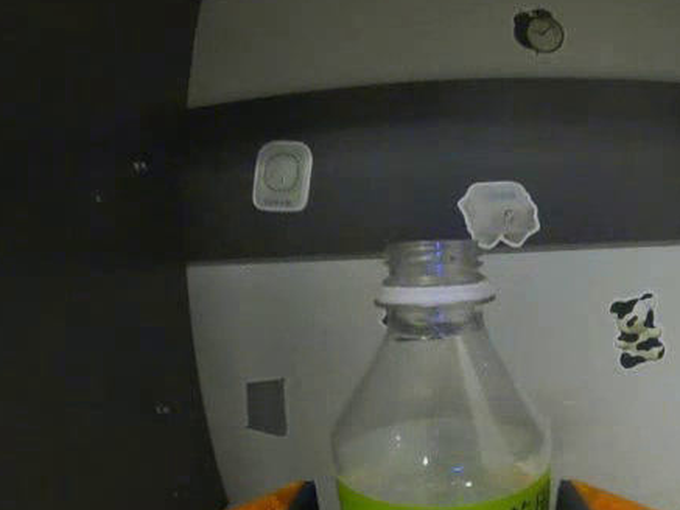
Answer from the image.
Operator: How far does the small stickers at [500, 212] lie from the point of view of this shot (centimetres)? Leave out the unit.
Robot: 26
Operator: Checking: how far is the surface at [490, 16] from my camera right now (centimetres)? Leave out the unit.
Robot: 27
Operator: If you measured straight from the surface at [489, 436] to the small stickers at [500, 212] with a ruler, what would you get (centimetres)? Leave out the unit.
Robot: 18
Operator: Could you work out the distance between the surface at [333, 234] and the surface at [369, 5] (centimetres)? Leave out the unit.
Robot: 17
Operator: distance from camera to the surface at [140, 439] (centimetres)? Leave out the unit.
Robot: 24
